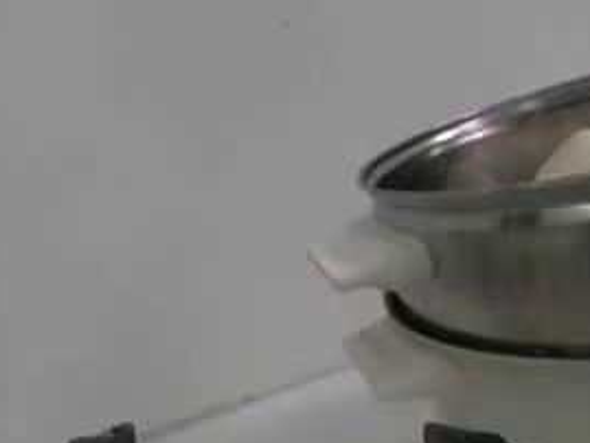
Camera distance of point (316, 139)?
Approx. 0.659 metres.
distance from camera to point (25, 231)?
Approx. 0.615 metres.
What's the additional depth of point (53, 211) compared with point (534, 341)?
Approx. 0.330 metres.
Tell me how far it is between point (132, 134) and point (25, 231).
Approx. 0.126 metres.
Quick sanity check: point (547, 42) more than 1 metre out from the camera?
No.
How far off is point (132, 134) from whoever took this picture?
Approx. 0.624 metres.
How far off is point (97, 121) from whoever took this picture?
Approx. 0.615 metres.
